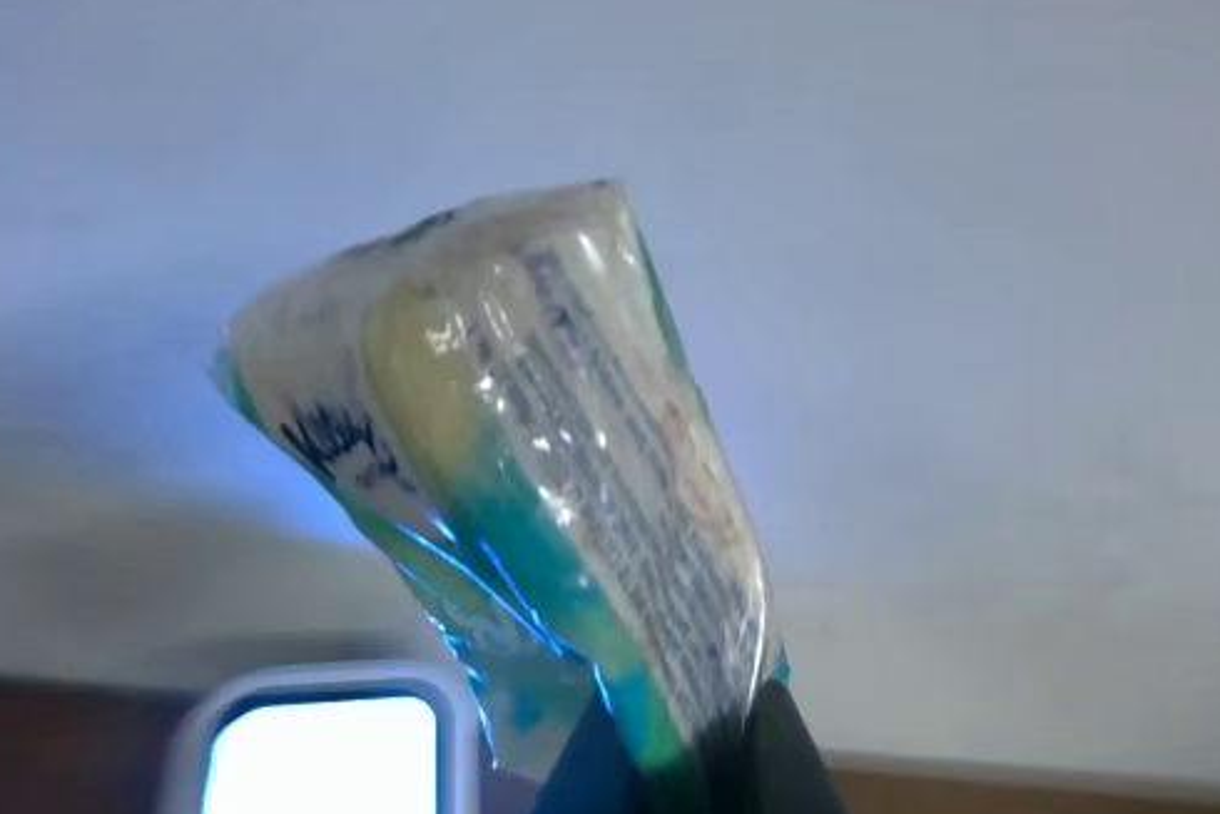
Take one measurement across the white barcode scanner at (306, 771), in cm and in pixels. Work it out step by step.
True span ≈ 9.3 cm
Endpoints: (168, 771), (476, 771)
Span in pixels = 476 − 168 = 308 px
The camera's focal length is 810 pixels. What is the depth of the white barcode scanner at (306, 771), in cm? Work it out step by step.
Distance = focal length × true span / span in pixels = 810 × 9.3 / 308 = 24.5 cm
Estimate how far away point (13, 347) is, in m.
0.222
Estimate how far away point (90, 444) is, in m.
0.246
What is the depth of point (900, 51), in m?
0.171
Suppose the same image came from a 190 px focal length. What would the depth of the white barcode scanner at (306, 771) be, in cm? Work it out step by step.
Distance = focal length × true span / span in pixels = 190 × 9.3 / 308 = 5.7 cm
